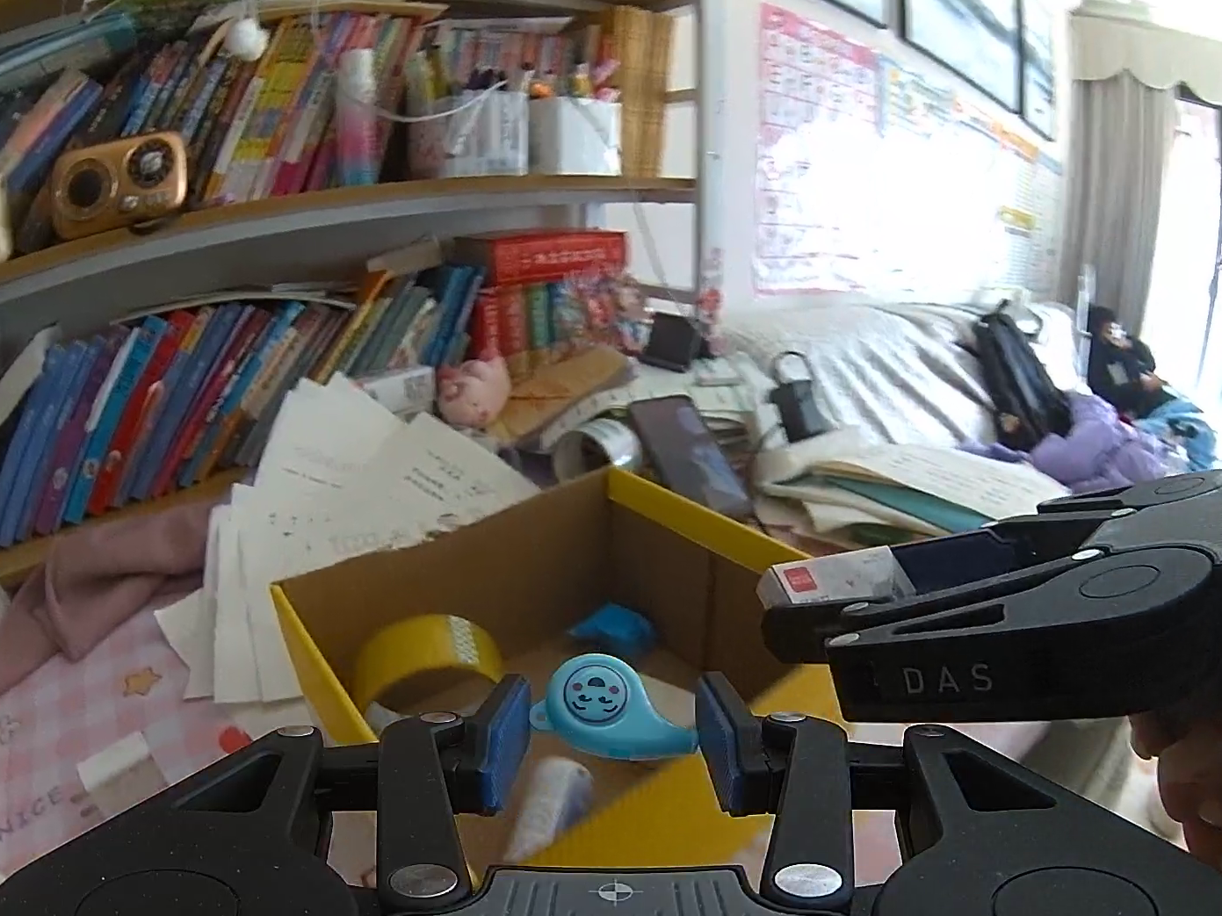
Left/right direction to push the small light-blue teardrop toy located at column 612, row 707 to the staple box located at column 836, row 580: right.
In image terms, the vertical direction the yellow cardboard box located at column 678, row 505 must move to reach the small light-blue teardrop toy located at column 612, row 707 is down.
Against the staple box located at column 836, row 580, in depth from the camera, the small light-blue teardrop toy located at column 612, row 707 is closer.
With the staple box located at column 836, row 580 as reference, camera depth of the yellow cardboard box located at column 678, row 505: farther.
